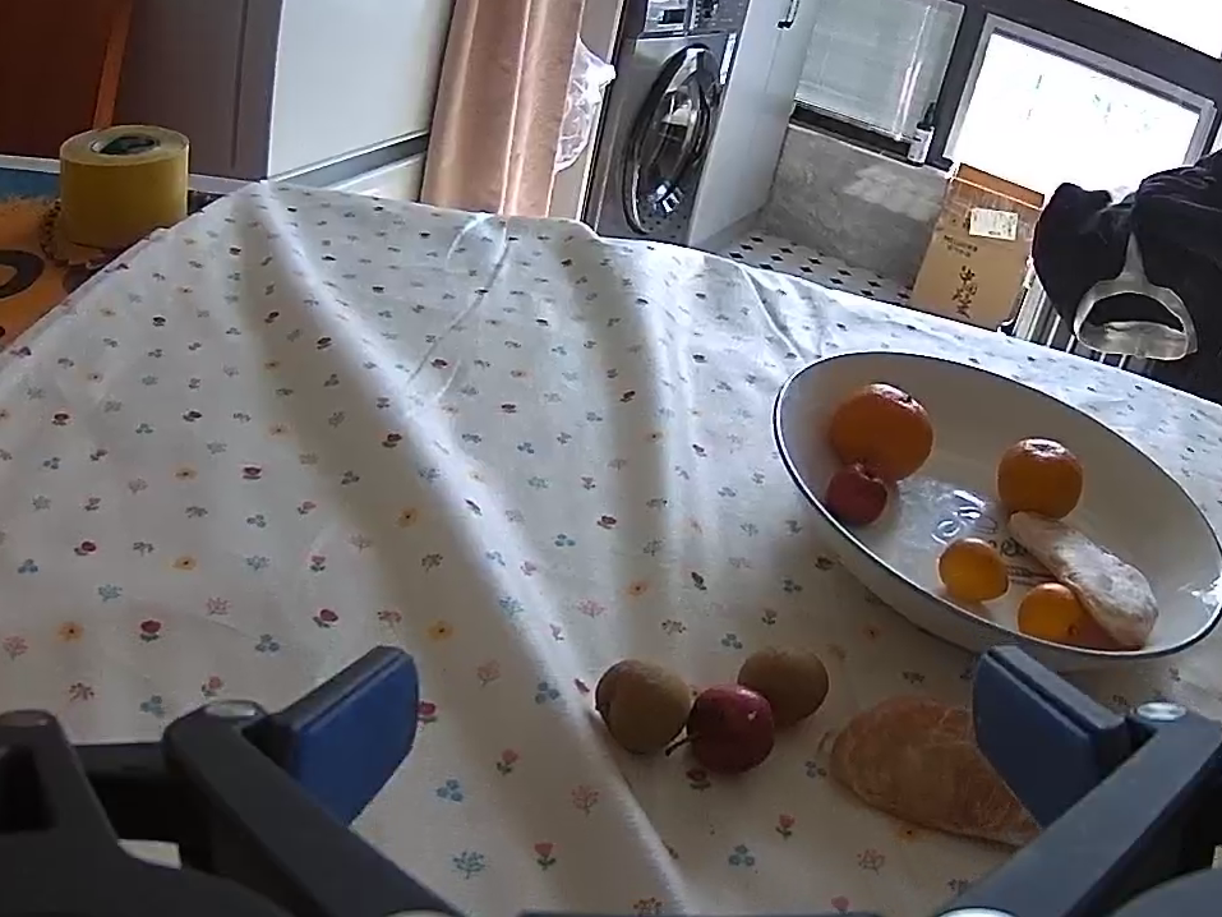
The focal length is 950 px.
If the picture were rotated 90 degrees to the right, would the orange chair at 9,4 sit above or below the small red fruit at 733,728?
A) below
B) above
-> B)
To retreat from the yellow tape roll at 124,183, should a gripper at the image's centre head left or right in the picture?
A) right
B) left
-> A)
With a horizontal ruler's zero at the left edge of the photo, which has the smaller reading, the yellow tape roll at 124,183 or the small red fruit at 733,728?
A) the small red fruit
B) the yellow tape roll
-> B)
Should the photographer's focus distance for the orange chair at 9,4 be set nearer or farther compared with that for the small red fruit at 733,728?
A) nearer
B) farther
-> B)
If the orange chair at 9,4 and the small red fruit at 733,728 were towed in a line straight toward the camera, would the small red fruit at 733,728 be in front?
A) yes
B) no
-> A)
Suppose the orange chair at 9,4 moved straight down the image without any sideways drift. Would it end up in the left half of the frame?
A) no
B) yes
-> B)
